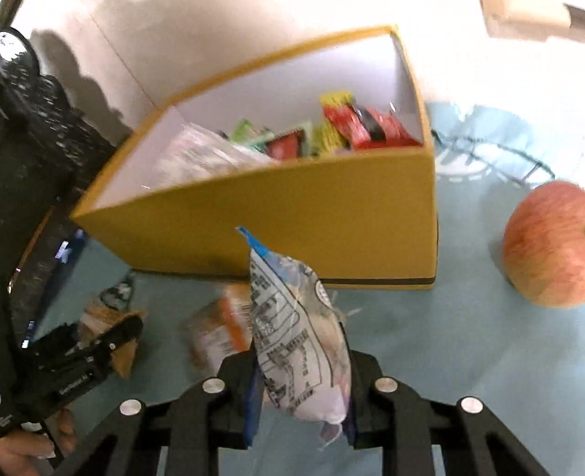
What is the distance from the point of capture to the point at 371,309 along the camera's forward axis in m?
0.194

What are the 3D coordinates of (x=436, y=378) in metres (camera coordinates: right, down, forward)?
(0.091, 0.087, 0.147)

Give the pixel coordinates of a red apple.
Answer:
[557, 244]

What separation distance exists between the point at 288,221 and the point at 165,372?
189 mm

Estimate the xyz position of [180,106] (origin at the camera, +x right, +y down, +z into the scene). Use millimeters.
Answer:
(-165, -197, 369)

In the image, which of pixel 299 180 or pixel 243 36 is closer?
pixel 299 180

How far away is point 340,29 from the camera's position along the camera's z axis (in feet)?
0.844

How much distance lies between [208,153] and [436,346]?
21.8 cm

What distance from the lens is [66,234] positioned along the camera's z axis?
0.394m

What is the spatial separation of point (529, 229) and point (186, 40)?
0.420 metres

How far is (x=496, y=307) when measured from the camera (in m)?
0.154

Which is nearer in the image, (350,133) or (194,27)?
(350,133)

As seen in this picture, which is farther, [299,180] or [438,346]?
[438,346]

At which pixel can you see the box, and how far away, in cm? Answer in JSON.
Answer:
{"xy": [305, 221], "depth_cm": 15.7}

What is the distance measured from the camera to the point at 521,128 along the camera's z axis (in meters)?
0.207

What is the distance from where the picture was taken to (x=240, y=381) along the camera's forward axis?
3.05 inches

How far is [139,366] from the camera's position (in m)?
0.241

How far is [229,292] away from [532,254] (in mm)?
194

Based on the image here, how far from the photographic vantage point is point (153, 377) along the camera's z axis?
22.7 cm
